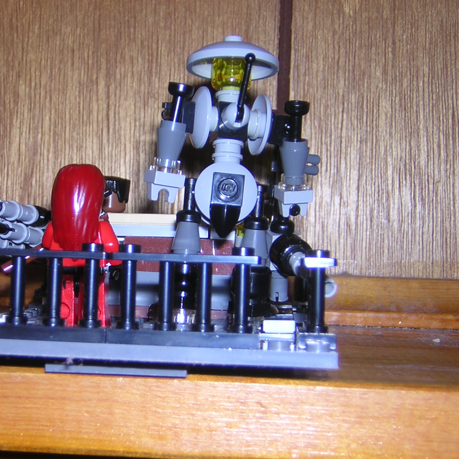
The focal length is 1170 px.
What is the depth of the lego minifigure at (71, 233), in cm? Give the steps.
Opposite edges: (66, 165), (101, 325)
Real size ≈ 4.3 cm
Size in the image = √((101 - 66)² + (325 - 165)²) = 164 px
Distance from the camera = focal length · real size / size in the image = 1170 · 4.3 / 164 = 30.7 cm
